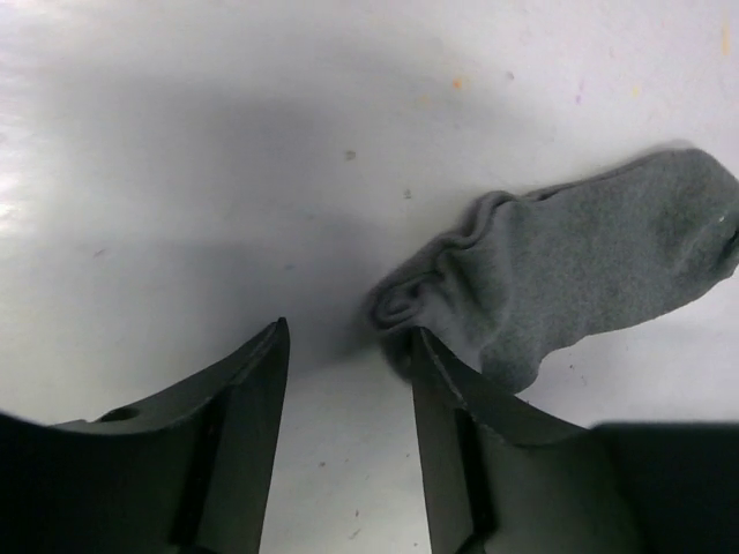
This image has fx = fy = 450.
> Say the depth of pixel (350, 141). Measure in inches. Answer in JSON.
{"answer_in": 5.5}
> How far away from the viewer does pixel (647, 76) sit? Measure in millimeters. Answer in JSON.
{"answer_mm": 185}
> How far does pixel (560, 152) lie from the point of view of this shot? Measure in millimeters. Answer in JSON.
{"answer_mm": 180}
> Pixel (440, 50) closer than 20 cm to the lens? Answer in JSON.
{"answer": true}
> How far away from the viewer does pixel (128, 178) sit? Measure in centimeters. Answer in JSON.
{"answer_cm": 11.6}
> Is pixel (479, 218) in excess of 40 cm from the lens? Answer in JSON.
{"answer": false}
